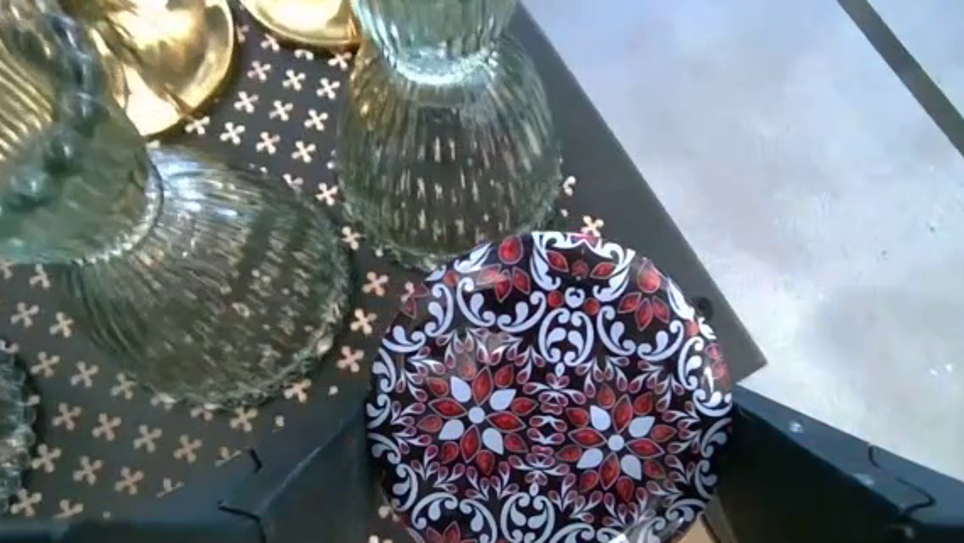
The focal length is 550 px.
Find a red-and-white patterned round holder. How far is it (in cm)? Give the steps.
Pixel: (550, 405)
Endpoints: (376, 359), (713, 465)
Span in pixels = sqrt((713 - 376)^2 + (465 - 359)^2) = 353 px
Physical span ≈ 5.9 cm
Distance from the camera = focal length * physical span / span in pixels = 550 * 5.9 / 353 = 9.2 cm
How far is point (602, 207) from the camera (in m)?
0.168
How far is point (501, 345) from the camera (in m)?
0.091
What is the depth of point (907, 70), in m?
1.361
